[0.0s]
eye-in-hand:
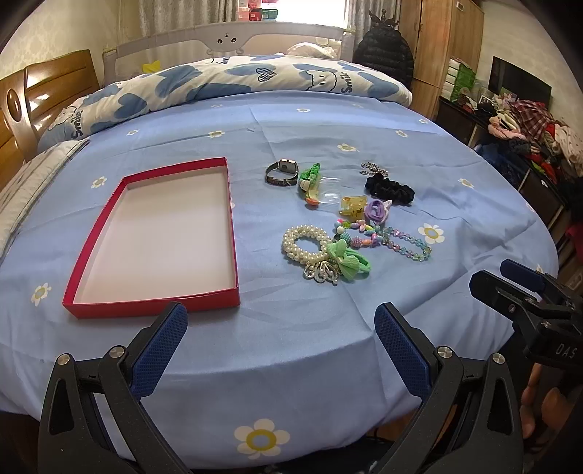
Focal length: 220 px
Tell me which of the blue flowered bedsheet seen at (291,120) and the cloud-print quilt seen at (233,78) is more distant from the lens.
the cloud-print quilt
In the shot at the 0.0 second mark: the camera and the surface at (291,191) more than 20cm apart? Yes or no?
yes
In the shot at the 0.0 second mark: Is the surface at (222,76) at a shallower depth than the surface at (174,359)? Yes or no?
no
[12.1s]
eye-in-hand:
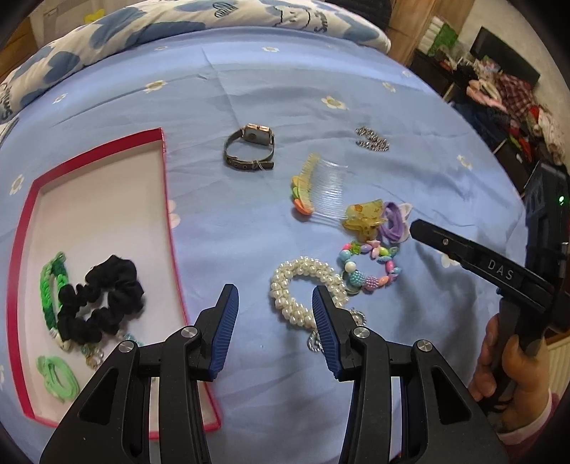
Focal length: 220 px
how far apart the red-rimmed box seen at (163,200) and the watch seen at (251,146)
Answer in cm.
12cm
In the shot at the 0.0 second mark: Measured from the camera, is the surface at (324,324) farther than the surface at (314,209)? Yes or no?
no
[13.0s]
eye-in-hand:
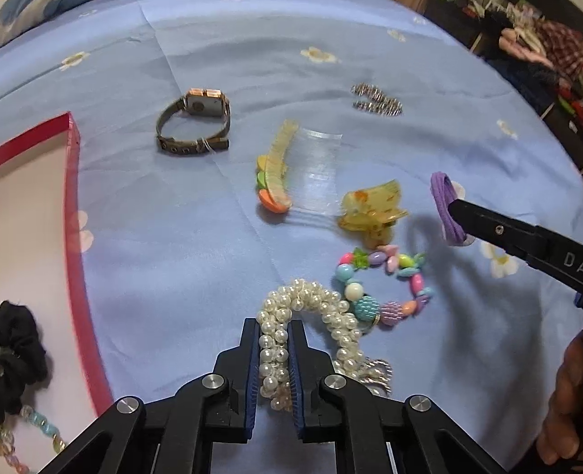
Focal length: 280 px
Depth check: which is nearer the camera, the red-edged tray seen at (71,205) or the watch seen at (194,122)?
the red-edged tray
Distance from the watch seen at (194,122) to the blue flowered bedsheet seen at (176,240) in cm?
11cm
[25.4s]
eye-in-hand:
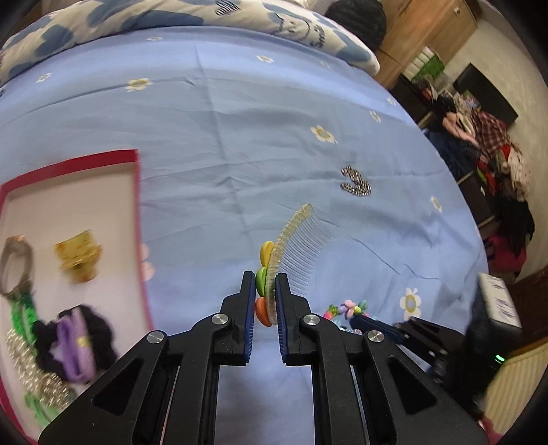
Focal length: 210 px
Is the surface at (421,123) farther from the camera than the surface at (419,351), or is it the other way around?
the surface at (421,123)
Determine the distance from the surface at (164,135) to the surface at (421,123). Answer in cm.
201cm
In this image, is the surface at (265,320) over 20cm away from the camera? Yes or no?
no
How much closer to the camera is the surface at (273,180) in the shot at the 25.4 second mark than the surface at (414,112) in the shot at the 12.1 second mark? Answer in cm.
18cm
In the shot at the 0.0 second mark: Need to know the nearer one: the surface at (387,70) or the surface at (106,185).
the surface at (106,185)
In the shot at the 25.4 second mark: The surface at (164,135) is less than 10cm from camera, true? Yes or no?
no
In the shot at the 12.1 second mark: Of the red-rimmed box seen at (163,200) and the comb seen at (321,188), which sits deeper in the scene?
the comb
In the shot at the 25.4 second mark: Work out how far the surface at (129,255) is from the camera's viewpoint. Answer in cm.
15cm
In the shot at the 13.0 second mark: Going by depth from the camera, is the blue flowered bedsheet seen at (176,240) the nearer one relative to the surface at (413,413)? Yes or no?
no
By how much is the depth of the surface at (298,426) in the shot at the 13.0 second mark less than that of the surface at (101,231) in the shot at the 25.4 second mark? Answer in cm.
8cm
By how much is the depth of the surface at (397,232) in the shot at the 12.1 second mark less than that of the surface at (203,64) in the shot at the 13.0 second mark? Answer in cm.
4cm
